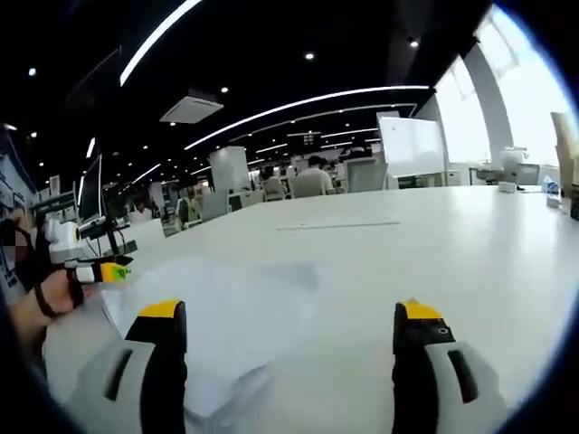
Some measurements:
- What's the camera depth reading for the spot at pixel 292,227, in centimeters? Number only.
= 48.7
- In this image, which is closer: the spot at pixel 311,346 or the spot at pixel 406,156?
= spot at pixel 311,346
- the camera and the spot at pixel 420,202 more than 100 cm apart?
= No
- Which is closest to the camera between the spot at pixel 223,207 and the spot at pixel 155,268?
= spot at pixel 155,268
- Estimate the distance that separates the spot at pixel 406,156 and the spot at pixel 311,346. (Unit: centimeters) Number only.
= 196.7
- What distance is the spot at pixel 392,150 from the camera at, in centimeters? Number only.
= 152.9
